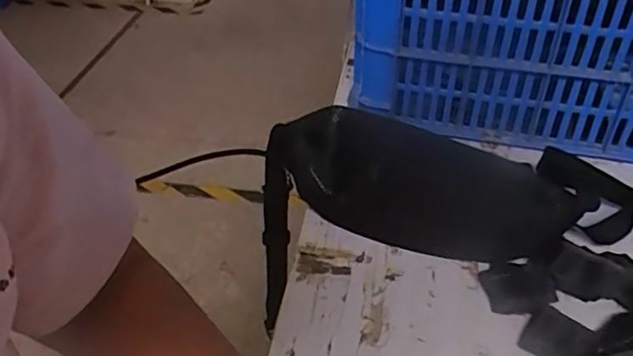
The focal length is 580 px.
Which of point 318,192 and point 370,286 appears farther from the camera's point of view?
point 318,192

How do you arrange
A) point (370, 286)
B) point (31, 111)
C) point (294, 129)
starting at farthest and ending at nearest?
1. point (294, 129)
2. point (370, 286)
3. point (31, 111)

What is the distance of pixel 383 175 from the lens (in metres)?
0.546

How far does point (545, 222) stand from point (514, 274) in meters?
0.056

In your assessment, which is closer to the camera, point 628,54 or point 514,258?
point 514,258

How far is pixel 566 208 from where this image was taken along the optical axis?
504 mm

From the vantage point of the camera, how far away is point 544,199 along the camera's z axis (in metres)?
0.519

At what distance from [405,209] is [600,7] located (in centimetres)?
27.0

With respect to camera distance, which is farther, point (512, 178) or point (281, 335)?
point (512, 178)

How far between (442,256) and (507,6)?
267mm

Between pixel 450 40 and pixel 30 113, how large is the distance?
1.624ft

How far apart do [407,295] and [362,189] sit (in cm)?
11.3

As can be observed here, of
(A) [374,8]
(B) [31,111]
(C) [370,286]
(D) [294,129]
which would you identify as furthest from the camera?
(A) [374,8]

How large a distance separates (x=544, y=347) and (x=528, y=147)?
0.283 m

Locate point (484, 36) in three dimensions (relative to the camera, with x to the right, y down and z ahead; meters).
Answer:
(0.183, -0.155, 0.636)

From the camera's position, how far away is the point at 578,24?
58.8 centimetres

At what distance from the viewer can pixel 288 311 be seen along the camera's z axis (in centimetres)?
49.4

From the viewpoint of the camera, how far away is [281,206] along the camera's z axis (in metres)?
0.629

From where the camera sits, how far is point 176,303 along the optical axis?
1.159ft

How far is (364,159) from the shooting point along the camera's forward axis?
0.550 m

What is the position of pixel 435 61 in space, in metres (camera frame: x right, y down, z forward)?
(0.133, -0.130, 0.650)

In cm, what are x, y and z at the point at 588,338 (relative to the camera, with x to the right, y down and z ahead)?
(21.6, 12.8, 46.3)

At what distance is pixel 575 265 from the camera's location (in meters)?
0.509
